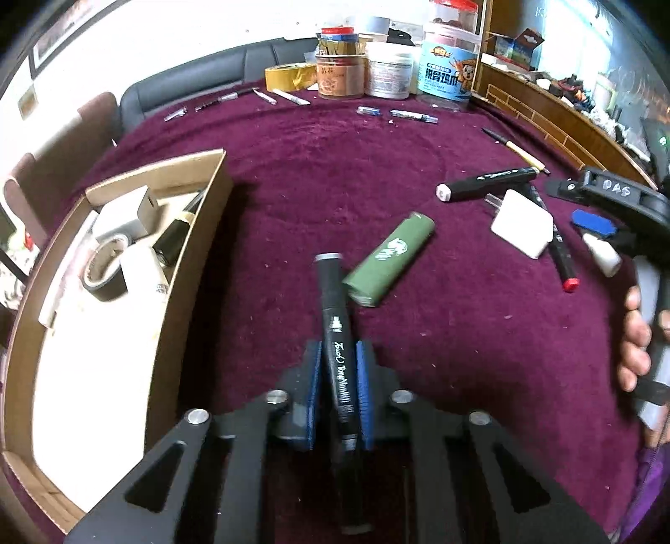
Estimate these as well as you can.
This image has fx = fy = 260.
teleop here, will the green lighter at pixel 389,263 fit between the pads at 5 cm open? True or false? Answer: true
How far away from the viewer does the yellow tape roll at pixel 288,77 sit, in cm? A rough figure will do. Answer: approximately 36 cm
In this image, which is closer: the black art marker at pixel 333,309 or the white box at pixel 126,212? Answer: the black art marker
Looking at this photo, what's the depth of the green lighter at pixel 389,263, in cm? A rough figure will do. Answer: approximately 15 cm
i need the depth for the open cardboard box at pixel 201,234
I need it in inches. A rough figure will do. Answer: approximately 6 in
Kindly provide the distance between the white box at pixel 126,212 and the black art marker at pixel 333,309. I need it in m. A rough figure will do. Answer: approximately 0.19 m
